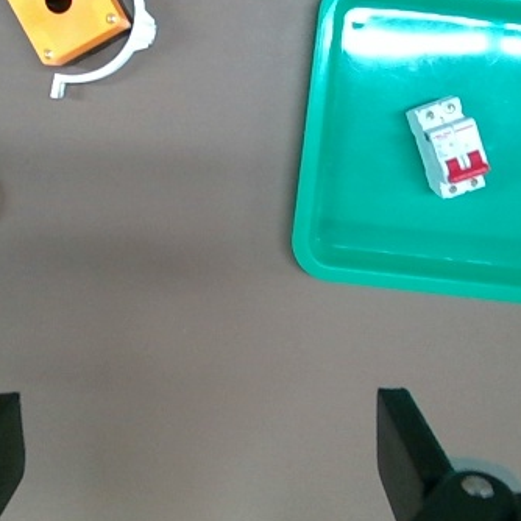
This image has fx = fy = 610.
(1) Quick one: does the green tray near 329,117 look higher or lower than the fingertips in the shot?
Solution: higher
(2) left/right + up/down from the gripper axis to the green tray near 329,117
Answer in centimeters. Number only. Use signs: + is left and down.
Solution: -9.2, -7.3
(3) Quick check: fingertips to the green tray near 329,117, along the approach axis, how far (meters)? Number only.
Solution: 0.368
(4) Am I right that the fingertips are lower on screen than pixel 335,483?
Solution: no
